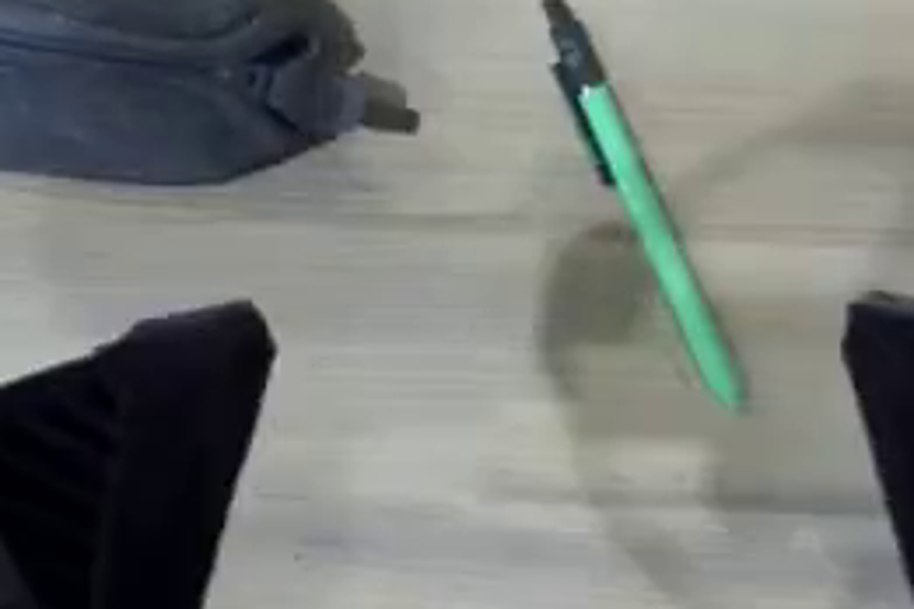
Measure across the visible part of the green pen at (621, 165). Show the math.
True size ~ 14.8 cm
Opposite edges: (547, 2), (735, 412)
Apparent size = sqrt((735 - 547)**2 + (412 - 2)**2) = 451 px
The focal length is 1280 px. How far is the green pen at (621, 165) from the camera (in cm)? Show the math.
Distance from the camera = focal length * true size / apparent size = 1280 * 14.8 / 451 = 42.0 cm
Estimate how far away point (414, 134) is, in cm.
43.3
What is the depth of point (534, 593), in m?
0.43
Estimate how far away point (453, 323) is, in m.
0.43
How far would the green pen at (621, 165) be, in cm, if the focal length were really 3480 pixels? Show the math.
Distance from the camera = focal length * true size / apparent size = 3480 * 14.8 / 451 = 114.2 cm
